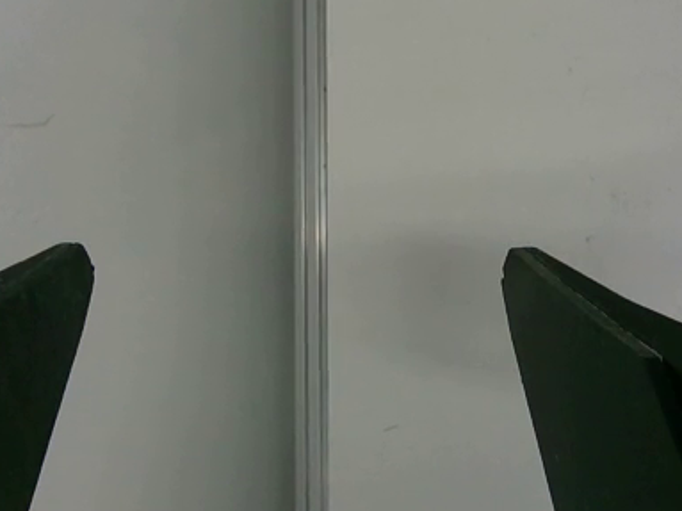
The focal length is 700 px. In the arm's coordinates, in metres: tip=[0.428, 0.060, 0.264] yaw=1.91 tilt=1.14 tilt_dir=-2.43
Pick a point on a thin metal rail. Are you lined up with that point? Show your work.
Thin metal rail: pixel (312, 189)
Going straight down, the gripper lands at: (639, 259)
Error right in the picture ≈ -0.223 m
Error up in the picture ≈ 0.054 m
Picture right, in the arm's axes = (cos(yaw), sin(yaw)) = (cos(1.91), sin(1.91)) = (-0.333, 0.943)
Picture up, in the arm's axes = (-sin(yaw), cos(yaw)) = (-0.943, -0.333)
Move = error right · picture right + error up · picture up = -0.223 · (-0.333, 0.943) + 0.054 · (-0.943, -0.333) = (0.023, -0.228) m
Goal = tip + move = (0.428, 0.060) + (0.023, -0.228) = (0.451, -0.168) m
Distance to move = √(0.023² + (-0.228)²) = 0.229 m
Lined up (within 0.02 m)? 0.229 ≥ 0.02, so no
